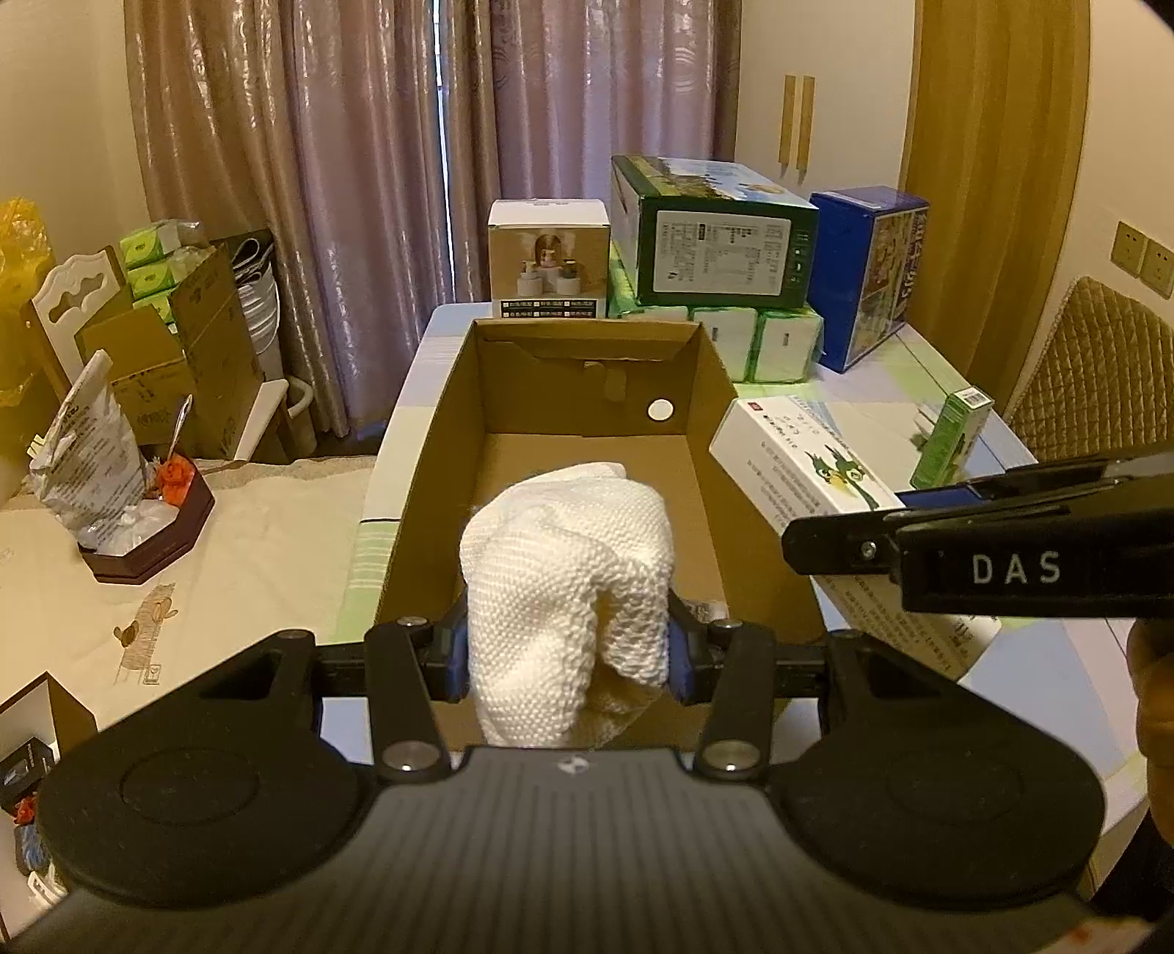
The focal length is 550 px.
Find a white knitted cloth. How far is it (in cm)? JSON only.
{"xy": [564, 588], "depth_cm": 10.8}
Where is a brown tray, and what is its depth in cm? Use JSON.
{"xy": [157, 554], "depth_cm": 72.8}
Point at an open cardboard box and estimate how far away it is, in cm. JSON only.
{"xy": [439, 456], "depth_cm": 37.2}
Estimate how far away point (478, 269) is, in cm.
154.9
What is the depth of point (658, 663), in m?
0.119
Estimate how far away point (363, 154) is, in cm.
131.3
